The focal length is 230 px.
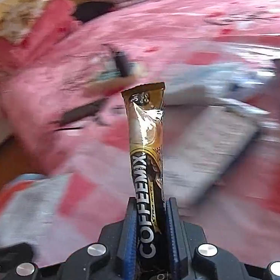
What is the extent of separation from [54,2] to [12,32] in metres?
0.383

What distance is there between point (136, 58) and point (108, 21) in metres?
0.891

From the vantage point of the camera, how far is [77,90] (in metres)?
0.760

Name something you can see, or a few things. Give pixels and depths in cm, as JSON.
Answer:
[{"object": "coffee stick", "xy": [147, 183], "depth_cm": 11.4}]

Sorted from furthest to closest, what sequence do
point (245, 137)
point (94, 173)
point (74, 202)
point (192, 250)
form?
point (94, 173) > point (74, 202) > point (245, 137) > point (192, 250)

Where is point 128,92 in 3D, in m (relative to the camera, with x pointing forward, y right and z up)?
(0.142, -0.007, 0.029)

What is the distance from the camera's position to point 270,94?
0.275 metres

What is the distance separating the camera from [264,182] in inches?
7.72

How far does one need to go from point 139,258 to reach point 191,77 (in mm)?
260

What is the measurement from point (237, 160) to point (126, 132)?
0.517 feet

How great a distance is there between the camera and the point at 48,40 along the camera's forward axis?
58.17 inches

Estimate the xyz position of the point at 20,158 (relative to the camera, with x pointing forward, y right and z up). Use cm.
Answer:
(150.7, -84.8, -12.8)

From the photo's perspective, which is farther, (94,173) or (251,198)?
(94,173)

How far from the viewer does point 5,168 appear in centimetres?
149.4

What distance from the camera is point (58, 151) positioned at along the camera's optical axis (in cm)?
52.9

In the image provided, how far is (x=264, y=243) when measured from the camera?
0.514 feet

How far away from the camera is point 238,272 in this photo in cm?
6.1

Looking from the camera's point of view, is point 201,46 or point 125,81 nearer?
point 201,46
